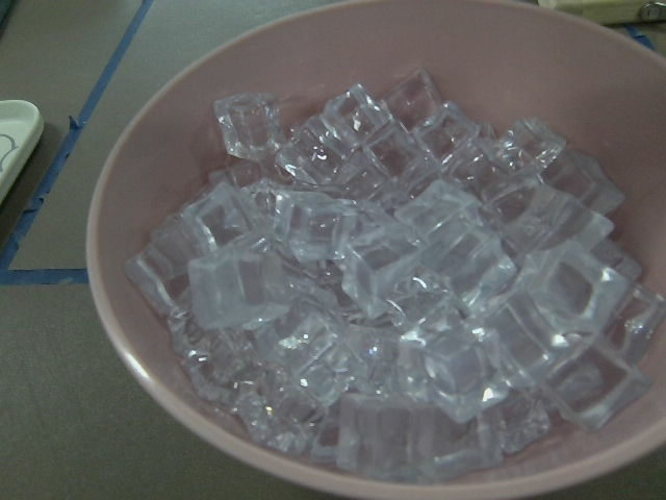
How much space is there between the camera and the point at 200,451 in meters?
0.201

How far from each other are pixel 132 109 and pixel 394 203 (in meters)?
0.241

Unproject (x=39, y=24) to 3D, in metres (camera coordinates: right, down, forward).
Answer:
(-0.275, -0.213, 0.448)

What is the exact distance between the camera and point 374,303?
171 millimetres

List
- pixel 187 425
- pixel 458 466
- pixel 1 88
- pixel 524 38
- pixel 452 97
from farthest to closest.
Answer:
1. pixel 1 88
2. pixel 452 97
3. pixel 524 38
4. pixel 458 466
5. pixel 187 425

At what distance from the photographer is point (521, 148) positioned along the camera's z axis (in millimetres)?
205

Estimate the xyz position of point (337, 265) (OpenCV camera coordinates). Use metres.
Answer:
(0.002, 0.005, 0.184)

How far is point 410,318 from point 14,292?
0.222 m

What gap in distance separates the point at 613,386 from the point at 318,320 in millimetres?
91

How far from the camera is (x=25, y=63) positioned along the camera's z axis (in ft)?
1.338

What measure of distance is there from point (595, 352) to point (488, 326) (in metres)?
0.032

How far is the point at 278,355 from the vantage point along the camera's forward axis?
0.154 metres

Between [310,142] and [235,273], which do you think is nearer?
[235,273]

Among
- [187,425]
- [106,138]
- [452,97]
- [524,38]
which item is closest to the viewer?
[187,425]

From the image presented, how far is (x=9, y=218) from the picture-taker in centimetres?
29.7

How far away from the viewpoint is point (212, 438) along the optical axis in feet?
0.354

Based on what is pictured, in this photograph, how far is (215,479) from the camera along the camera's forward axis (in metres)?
0.194

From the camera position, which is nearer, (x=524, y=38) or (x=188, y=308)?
(x=188, y=308)

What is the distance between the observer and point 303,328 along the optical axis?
0.513 feet

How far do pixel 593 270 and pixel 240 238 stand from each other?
0.386 ft

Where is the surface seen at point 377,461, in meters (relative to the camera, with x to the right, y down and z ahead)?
(0.013, 0.061, 0.142)

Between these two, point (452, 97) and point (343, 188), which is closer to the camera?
point (343, 188)

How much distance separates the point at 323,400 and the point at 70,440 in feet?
0.434
